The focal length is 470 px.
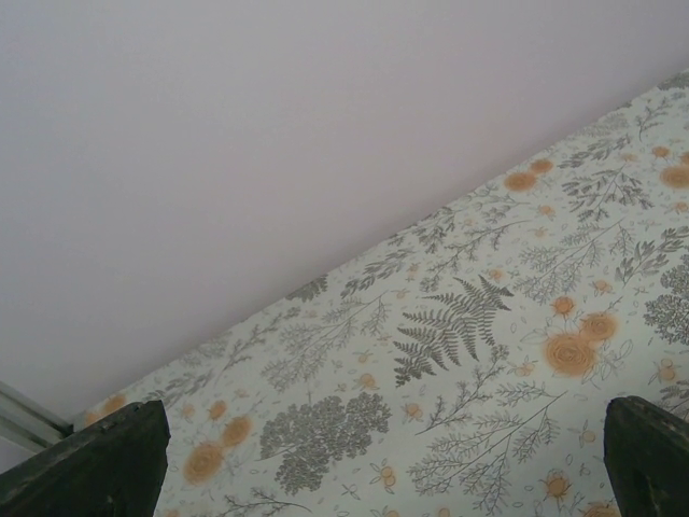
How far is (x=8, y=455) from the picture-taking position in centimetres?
50.8

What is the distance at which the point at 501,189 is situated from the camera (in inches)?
23.64

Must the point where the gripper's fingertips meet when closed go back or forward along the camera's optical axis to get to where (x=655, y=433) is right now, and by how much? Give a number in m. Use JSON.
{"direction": "back", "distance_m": 0.021}

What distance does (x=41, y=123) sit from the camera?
416 mm

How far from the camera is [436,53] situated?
0.513 metres

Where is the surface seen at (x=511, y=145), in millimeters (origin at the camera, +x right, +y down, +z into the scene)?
(228, -153, 619)

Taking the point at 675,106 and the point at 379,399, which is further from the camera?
the point at 675,106

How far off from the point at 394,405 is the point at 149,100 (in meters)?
0.362

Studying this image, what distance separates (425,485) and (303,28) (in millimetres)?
427

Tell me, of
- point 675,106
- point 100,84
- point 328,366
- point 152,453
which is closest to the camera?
point 152,453

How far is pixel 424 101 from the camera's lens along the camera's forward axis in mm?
538

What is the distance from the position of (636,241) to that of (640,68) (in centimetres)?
32.0

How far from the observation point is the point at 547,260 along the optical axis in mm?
496

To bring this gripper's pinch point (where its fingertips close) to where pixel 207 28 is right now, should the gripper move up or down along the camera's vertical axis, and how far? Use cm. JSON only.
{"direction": "up", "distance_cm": 23.9}

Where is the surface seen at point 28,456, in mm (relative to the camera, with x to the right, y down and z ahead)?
(-346, 217, 530)

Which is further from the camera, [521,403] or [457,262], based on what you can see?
[457,262]

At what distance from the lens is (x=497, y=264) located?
514mm

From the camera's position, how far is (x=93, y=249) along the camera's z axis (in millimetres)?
487

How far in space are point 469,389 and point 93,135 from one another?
0.415m

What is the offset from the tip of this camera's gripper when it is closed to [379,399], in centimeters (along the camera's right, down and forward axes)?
(2.6, 10.1, 35.2)

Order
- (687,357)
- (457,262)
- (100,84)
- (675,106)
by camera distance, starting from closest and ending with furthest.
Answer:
(687,357), (100,84), (457,262), (675,106)

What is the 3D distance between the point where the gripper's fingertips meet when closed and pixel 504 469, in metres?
0.326

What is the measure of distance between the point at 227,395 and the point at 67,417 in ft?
0.723

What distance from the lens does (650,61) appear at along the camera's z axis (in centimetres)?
63.5

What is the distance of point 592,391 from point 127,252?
0.470 metres

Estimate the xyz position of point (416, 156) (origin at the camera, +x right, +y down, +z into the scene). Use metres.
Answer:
(0.089, -0.126, 0.572)

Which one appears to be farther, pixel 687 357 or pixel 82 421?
pixel 82 421
